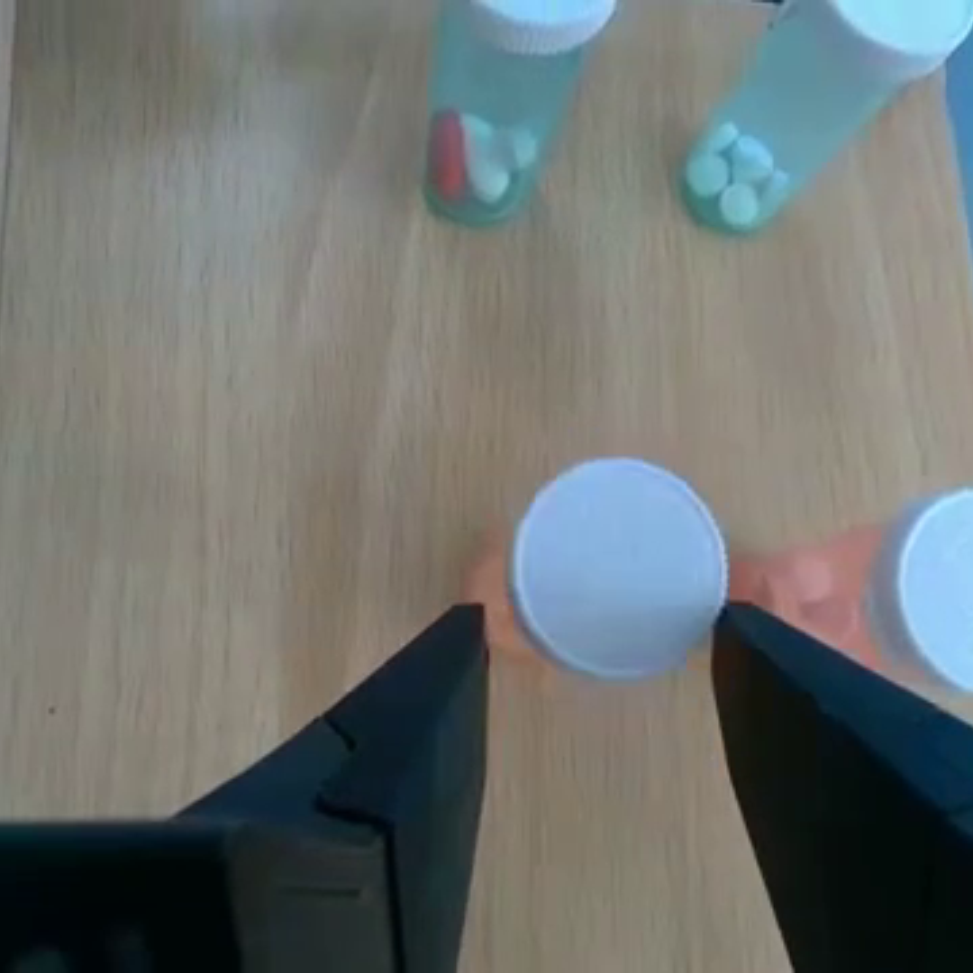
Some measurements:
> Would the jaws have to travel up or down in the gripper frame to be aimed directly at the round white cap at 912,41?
You'd move up.
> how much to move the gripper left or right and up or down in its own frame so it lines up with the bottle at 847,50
Shift 36 mm right and 71 mm up.
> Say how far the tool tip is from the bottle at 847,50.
Something like 93 mm.
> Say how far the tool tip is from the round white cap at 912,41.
Something like 95 mm.
